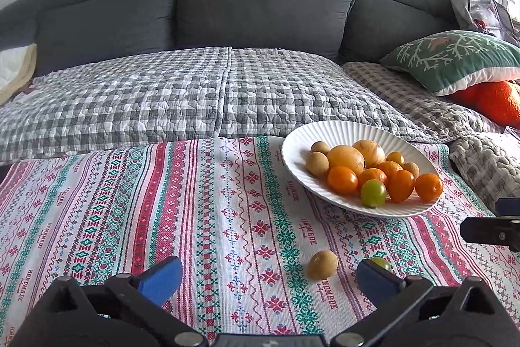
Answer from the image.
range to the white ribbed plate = 15.4 inches.
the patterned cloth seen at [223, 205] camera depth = 11.5 inches.
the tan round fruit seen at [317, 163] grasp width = 1.1 inches.
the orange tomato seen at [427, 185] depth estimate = 10.4 inches.
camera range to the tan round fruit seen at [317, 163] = 12.1 inches.
